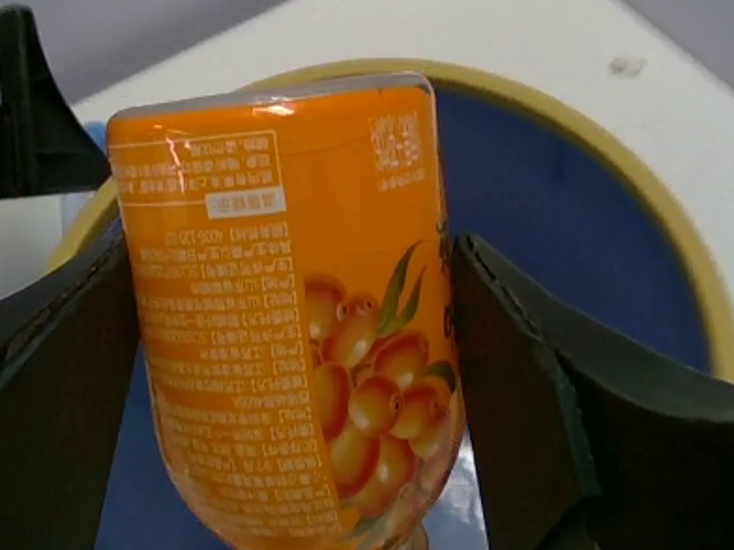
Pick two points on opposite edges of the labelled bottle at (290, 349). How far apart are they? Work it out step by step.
True size ≈ 5.4 cm
Edges: (146, 364), (451, 333)
Size in pixels = √((451 − 146)² + (364 − 333)²) = 307 px
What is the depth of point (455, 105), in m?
0.32
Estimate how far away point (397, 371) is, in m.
0.12
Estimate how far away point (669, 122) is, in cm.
60.7
